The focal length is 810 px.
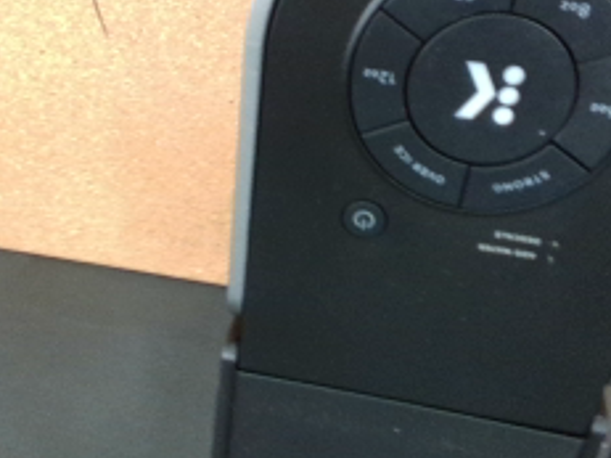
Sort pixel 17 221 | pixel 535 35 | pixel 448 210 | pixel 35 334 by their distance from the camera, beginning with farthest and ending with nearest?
pixel 17 221, pixel 35 334, pixel 448 210, pixel 535 35

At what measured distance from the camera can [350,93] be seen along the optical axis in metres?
0.196

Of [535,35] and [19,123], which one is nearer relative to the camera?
[535,35]

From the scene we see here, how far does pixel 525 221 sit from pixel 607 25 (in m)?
0.054

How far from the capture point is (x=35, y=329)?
58.2cm

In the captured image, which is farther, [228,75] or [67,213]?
[67,213]

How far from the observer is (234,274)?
23.7cm

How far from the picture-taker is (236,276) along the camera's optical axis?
0.237m

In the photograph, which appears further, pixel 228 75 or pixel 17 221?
pixel 17 221

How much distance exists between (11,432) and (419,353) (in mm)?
350

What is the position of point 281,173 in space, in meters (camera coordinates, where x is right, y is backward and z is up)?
(-0.006, -0.213, 0.015)

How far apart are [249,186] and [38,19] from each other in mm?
380

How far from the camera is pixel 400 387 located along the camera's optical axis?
25.0cm

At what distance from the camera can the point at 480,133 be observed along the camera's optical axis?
19.6 centimetres

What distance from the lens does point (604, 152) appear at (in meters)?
0.194

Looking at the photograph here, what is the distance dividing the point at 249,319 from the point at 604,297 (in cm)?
10.0

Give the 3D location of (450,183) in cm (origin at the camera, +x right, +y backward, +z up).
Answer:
(3.7, -20.5, 1.1)

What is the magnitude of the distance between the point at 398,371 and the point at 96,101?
38.6cm

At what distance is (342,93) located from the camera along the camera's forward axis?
0.644 feet

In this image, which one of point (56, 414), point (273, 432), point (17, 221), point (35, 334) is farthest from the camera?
point (17, 221)

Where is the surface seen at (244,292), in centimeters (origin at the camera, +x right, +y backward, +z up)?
(-1.8, -24.0, -1.9)

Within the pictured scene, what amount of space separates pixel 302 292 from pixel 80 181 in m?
0.411

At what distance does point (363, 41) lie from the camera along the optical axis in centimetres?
18.7
